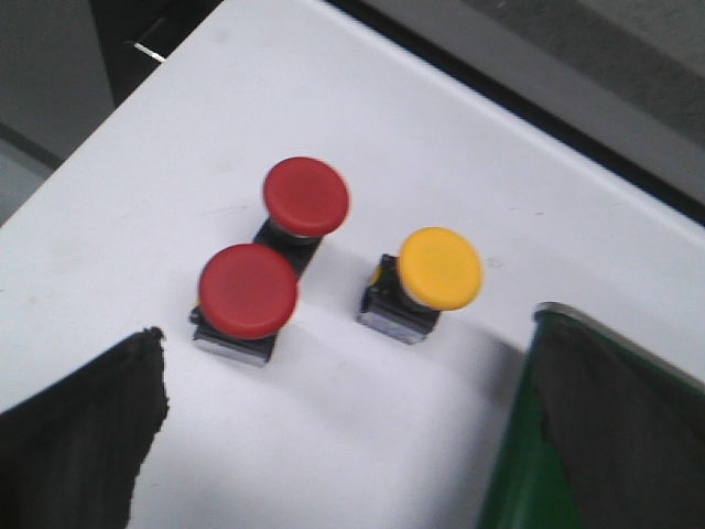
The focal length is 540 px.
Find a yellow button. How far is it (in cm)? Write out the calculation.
Position in the image: (438, 265)
Opposite edges: (400, 255), (481, 282)
Size in the image = √((481 − 400)² + (282 − 255)²) = 85 px
True size ≈ 3.8 cm
Depth = focal length × true size / size in the image = 540 × 3.8 / 85 = 24.1 cm
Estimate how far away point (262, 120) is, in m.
0.329
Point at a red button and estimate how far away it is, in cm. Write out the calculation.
Position in the image: (248, 289)
Opposite edges: (199, 291), (296, 291)
Size in the image = 296 − 199 = 97 px
True size ≈ 3.7 cm
Depth = focal length × true size / size in the image = 540 × 3.7 / 97 = 20.6 cm
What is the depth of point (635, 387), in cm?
7.8
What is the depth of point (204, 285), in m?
0.206
